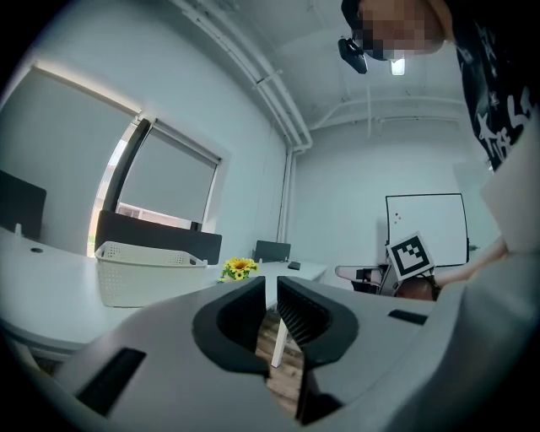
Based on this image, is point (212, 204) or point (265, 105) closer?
point (212, 204)

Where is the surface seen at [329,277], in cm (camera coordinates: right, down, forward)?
(95.8, 98.5, 183.8)

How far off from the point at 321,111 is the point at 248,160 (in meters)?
1.76

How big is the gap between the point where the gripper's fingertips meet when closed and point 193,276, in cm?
41.0

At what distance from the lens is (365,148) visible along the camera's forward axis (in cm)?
181.8

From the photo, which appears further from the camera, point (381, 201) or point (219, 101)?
point (381, 201)

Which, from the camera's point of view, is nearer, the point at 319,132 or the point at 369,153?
the point at 369,153

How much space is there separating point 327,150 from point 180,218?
8.142 ft

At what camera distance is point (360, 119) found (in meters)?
1.63

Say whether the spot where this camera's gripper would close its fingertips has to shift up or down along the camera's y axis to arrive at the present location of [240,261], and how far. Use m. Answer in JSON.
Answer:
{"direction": "down", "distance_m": 0.151}

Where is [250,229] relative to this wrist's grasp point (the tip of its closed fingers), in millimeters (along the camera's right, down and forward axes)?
(-218, 82, 1221)

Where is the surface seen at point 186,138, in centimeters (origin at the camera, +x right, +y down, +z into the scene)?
(-63.5, -59.4, 78.6)

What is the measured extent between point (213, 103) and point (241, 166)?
63.8cm

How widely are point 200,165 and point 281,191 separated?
3.878 ft

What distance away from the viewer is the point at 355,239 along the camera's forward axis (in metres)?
1.77

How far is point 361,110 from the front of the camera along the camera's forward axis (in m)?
1.53

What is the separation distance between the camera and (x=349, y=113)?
165.5cm

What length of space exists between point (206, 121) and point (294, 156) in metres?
1.63

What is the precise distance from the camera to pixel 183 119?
65.9 cm

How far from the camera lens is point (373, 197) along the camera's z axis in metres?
1.73

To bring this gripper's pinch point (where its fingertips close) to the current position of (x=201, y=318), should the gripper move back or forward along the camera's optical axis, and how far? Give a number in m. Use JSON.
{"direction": "back", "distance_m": 0.062}

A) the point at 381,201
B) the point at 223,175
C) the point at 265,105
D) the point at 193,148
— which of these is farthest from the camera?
the point at 381,201

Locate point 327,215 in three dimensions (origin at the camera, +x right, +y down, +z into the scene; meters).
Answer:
(0.948, -0.011, 1.991)

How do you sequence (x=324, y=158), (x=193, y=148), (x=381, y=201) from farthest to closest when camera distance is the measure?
1. (x=324, y=158)
2. (x=381, y=201)
3. (x=193, y=148)

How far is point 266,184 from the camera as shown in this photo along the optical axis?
5.043ft

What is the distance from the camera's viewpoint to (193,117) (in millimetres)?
719

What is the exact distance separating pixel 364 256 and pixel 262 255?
159.4cm
